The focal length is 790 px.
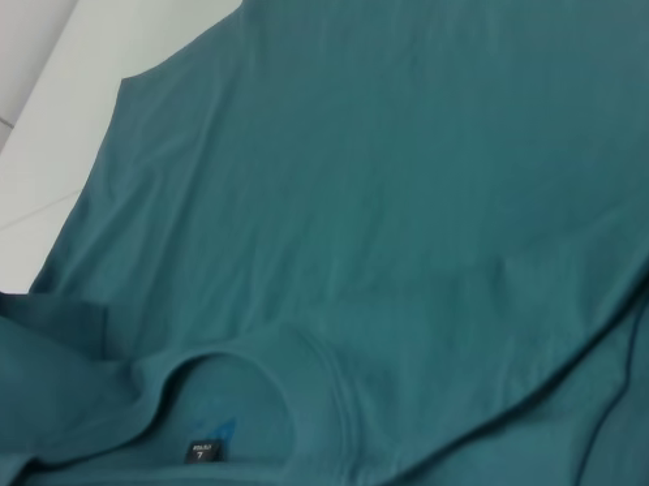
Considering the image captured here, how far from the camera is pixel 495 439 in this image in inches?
10.20

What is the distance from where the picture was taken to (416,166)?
374 millimetres

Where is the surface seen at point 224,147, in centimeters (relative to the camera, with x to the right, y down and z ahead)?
(-6.7, -6.4, 53.2)

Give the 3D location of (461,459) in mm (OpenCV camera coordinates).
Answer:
(46, 72, 266)

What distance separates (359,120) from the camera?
1.413 ft

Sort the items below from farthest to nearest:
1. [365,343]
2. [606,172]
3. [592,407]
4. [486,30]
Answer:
[486,30] → [365,343] → [606,172] → [592,407]

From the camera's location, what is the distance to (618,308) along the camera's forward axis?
0.254m

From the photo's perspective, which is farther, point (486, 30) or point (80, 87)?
point (80, 87)

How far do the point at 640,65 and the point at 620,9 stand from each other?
0.123 ft

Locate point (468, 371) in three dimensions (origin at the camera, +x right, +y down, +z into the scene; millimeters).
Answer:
(52, 46, 284)

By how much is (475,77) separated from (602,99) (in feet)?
0.261

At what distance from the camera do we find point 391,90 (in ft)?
1.388

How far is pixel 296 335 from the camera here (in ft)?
1.210

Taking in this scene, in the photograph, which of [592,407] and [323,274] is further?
[323,274]

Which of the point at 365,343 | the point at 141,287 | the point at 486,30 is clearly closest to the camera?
the point at 365,343

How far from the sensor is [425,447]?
0.926ft

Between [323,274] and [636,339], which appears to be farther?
[323,274]

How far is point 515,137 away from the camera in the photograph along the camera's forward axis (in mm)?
336

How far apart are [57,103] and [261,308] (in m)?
0.601

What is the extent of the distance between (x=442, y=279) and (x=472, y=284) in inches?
0.63

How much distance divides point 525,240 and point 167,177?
334 millimetres

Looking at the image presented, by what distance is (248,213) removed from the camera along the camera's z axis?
46.5 cm

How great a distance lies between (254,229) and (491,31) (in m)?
0.168
